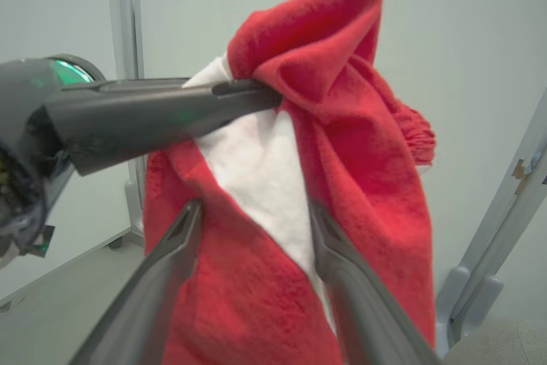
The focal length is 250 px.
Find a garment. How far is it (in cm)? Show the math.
Position in the image: (334, 149)
Edge pixels: (146, 185), (420, 185)
Span in the image = 420 − 146 = 274 px
Actual span ≈ 11.4 cm
Depth = focal length × actual span ÷ span in the image = 250 × 11.4 ÷ 274 = 10.4 cm
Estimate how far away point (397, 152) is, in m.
0.093
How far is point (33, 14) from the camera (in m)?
0.475
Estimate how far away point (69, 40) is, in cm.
53.7
